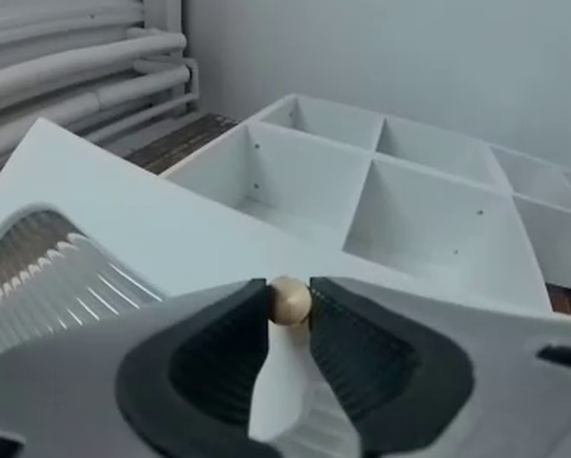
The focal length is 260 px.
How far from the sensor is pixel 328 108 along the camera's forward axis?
0.788 meters

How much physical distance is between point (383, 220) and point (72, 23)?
1.467m

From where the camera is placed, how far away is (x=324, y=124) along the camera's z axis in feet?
2.683

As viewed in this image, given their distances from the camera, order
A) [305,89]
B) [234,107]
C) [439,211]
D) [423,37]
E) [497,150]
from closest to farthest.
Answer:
[439,211] → [497,150] → [423,37] → [305,89] → [234,107]

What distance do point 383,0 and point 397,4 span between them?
56 mm

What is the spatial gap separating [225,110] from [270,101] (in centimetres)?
30.6

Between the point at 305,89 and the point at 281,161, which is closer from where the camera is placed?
the point at 281,161

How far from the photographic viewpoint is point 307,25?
0.870m

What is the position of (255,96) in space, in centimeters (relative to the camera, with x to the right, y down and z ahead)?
(-15.9, -66.0, 119.9)

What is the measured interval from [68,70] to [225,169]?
63.9 centimetres

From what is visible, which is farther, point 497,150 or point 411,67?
point 411,67

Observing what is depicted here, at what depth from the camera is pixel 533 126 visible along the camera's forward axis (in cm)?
74.3

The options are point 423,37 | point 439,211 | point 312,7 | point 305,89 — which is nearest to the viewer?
point 439,211

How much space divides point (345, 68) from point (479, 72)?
540 mm

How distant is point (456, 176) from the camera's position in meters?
0.510

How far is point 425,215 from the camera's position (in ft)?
1.877

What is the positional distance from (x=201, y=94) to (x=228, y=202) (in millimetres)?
1015

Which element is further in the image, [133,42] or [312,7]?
[312,7]

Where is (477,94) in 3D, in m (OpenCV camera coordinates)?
(0.750, -0.472, 0.776)

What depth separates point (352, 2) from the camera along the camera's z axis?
0.744 meters

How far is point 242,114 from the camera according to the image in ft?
4.257

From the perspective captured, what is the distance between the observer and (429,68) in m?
0.795

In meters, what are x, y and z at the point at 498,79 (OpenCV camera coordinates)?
(0.812, -0.508, 0.703)
